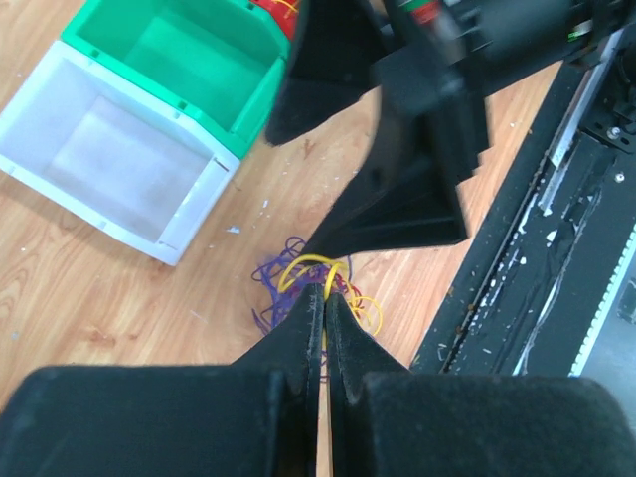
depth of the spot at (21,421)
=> approximately 3.2 centimetres
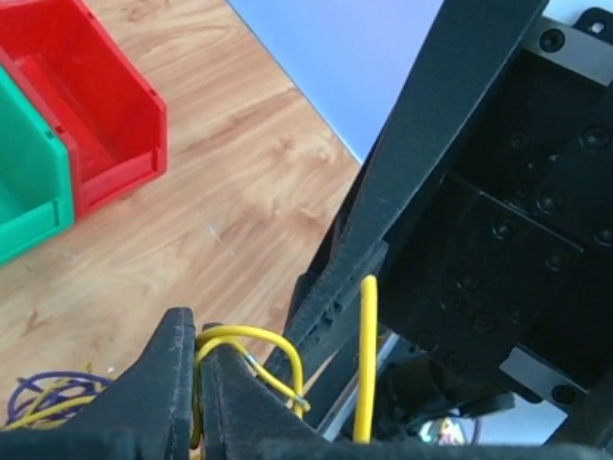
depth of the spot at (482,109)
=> approximately 16.1 centimetres
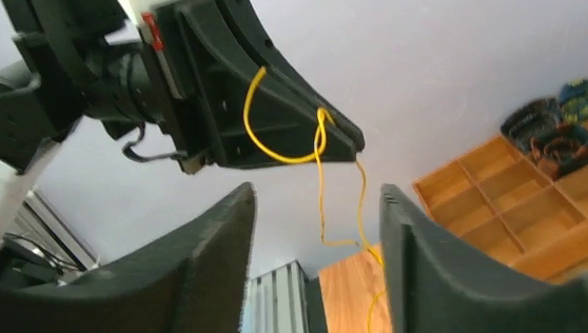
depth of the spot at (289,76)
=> approximately 25.9 centimetres
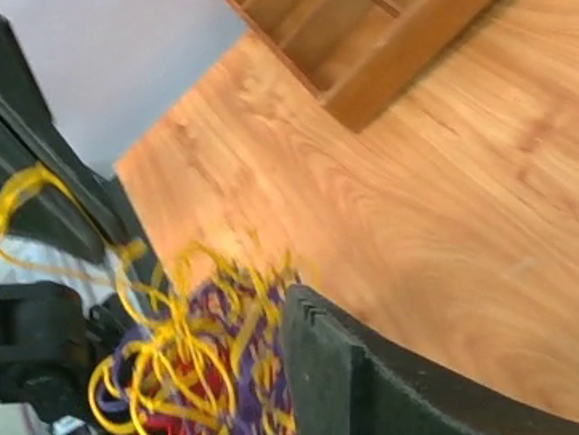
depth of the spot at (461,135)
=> approximately 52.7 centimetres
